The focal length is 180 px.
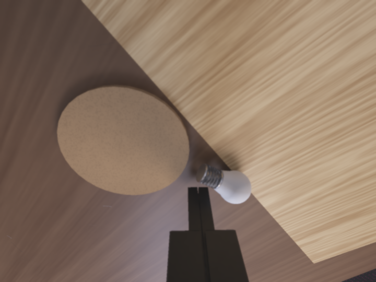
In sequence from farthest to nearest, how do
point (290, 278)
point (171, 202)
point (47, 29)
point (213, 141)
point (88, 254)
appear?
point (290, 278)
point (88, 254)
point (171, 202)
point (213, 141)
point (47, 29)

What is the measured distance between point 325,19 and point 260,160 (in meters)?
0.089

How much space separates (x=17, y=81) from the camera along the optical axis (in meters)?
0.101

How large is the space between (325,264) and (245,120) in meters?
0.236

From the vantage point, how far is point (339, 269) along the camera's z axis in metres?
0.233

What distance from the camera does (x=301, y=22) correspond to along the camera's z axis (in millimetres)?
91

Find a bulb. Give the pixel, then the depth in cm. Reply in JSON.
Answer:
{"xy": [225, 182], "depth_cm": 12.1}

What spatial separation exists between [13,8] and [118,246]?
0.656ft

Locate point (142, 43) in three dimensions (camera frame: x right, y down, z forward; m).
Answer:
(-0.023, -0.050, 0.093)

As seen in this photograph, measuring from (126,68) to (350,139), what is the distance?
0.156m

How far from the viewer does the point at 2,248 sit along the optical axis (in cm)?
18.2

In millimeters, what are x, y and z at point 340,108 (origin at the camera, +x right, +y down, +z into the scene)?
(97, -21, 116)

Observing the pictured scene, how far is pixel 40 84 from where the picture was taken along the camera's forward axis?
0.334 ft

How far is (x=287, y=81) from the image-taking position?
0.106 metres

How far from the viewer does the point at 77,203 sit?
0.152 meters

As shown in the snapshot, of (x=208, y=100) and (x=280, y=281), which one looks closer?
(x=208, y=100)

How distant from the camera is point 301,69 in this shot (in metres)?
0.102

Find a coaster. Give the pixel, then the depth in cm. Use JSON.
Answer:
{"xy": [123, 140], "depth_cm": 11.8}

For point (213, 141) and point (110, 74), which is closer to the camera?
point (110, 74)
